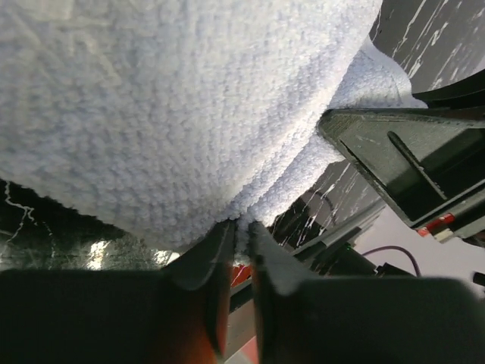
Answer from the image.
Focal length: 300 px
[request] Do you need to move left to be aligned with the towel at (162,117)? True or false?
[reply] true
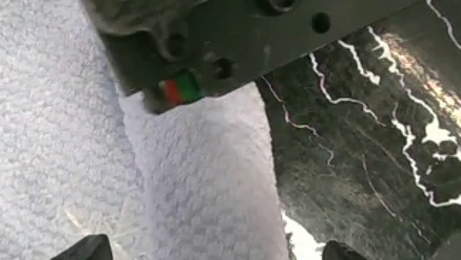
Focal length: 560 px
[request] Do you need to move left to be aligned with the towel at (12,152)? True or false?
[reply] true
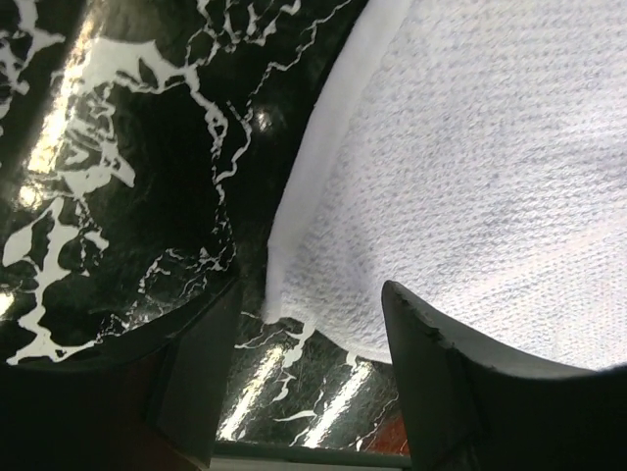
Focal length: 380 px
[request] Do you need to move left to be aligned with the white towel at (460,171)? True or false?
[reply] false
